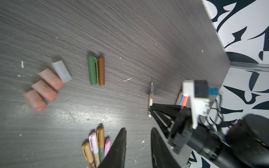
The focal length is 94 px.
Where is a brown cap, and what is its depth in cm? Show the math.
Location: (101, 70)
Edges: (100, 57), (102, 85)
Span in pixels = √((102 - 100)² + (85 - 57)²) = 28 px
True span ≈ 5.8 cm
Distance = focal length · true span / span in pixels = 94 · 5.8 / 28 = 19.5 cm
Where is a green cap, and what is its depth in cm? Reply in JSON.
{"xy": [92, 69], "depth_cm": 19.1}
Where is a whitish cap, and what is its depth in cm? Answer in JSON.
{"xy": [62, 70], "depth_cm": 16.6}
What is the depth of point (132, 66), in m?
0.250
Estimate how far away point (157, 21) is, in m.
0.258
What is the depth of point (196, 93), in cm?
18.7
